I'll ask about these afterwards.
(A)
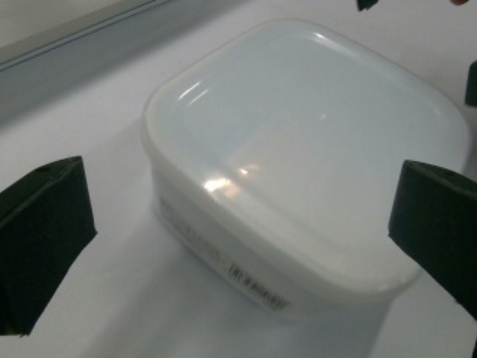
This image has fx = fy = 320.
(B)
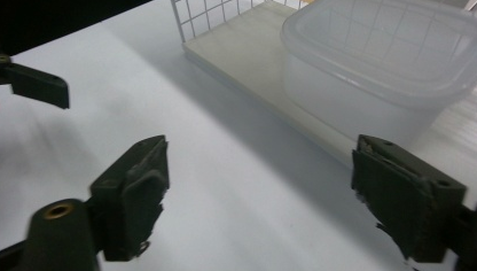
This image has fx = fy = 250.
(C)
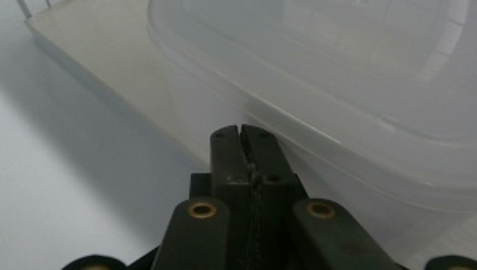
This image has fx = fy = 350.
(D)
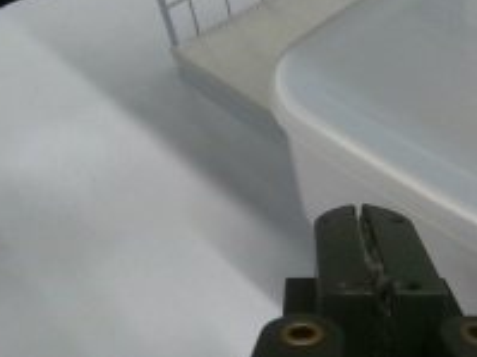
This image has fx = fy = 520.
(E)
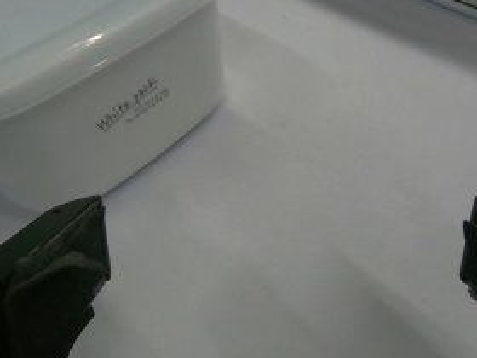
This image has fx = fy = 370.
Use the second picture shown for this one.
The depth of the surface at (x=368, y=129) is 18 cm.
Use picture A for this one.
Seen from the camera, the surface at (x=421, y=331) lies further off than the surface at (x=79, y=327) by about 3 cm.
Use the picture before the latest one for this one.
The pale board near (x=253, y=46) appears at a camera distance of 30 cm.
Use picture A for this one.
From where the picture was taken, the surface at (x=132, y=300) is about 14 cm away.
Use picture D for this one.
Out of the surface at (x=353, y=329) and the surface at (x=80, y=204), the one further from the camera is the surface at (x=80, y=204).
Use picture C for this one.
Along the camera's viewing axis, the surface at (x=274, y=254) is 8 cm out.
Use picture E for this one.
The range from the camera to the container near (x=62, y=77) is 11 cm.
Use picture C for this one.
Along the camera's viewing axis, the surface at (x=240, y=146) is 9 cm out.
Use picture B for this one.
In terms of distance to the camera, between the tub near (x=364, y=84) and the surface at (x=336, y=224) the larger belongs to the surface at (x=336, y=224).
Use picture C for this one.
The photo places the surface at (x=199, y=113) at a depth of 15 cm.
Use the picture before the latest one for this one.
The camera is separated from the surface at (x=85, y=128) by 30 cm.
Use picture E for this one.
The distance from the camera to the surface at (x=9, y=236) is 15 cm.
